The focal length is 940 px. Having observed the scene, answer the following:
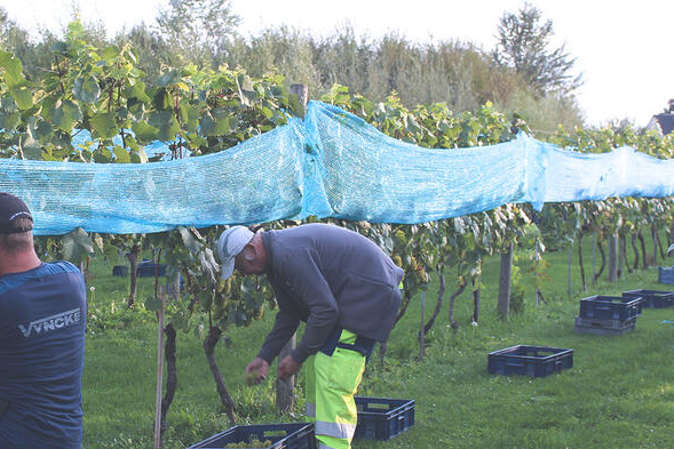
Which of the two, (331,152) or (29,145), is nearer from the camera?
(29,145)

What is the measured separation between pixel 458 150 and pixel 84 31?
11.9ft

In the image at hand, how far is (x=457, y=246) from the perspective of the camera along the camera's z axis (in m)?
9.19

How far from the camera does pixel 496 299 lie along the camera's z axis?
44.3 feet

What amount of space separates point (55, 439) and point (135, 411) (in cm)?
331

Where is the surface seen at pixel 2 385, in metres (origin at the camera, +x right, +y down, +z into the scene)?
(-1.27, 0.61, 3.47)

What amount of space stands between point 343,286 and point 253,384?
86 centimetres

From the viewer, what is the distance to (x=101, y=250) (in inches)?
196

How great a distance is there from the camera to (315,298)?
17.0 ft

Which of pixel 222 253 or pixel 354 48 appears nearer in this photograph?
pixel 222 253

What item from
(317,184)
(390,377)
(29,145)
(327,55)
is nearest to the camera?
(29,145)

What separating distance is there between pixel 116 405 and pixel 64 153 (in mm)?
2673

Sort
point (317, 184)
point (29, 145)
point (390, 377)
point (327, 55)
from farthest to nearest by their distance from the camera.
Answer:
point (327, 55), point (390, 377), point (317, 184), point (29, 145)

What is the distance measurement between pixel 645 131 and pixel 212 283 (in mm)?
15532

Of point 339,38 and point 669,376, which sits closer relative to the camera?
point 669,376

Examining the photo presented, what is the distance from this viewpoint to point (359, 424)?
6.37 meters

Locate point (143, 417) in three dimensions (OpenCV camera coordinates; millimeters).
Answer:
(-1386, 1386, 6603)

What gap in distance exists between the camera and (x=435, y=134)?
393 inches

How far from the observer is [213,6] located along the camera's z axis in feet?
101

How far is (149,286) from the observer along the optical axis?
1238cm

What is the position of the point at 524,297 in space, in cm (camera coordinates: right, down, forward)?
(267, 105, 1357)

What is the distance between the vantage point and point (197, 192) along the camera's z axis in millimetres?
5155

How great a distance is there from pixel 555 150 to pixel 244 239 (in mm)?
5802
